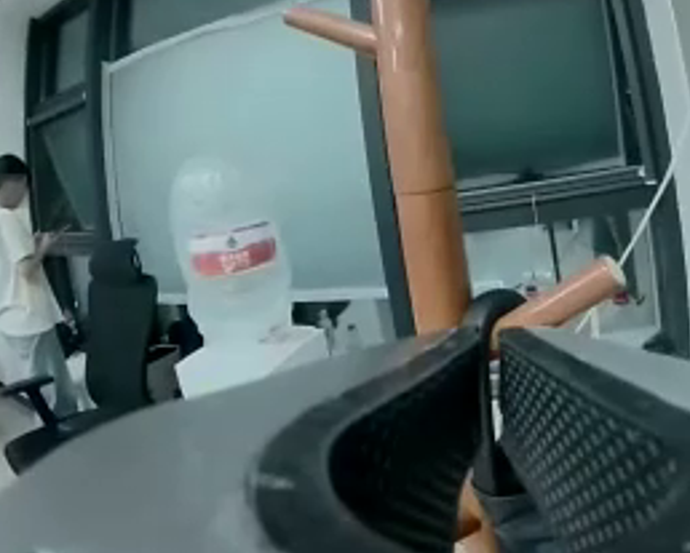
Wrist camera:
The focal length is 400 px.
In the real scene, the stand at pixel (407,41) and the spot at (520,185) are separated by 46 in, point to point.
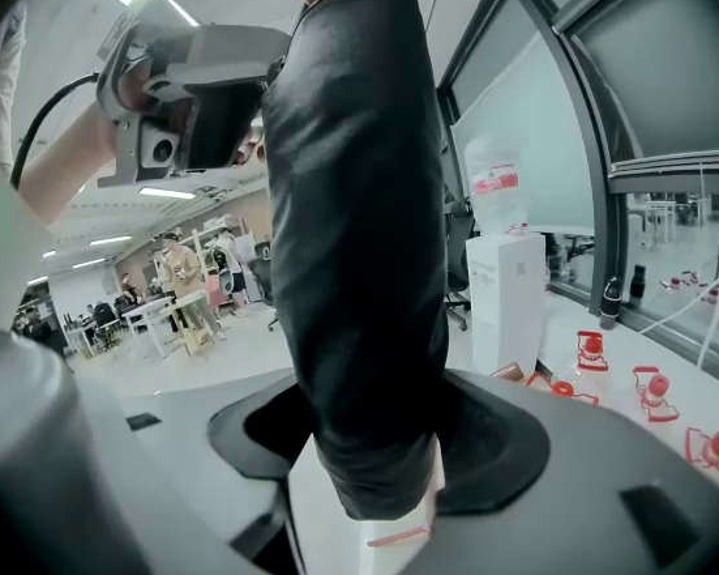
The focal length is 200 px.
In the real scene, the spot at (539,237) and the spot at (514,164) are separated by 14 in, point to point.
